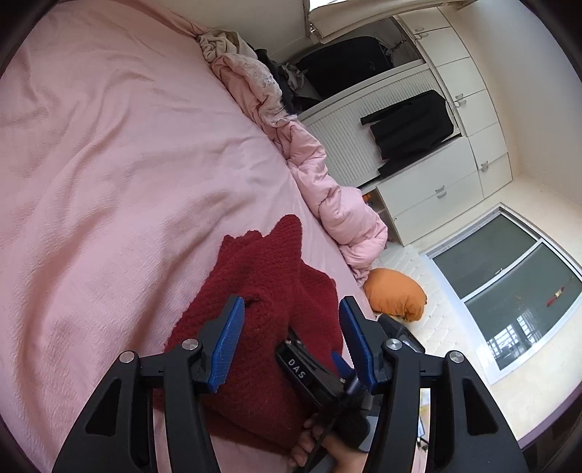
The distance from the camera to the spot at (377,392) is 6.3 cm.
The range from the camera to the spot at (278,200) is 60.3 cm.
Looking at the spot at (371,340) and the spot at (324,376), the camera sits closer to the spot at (371,340).
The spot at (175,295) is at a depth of 17.9 cm.
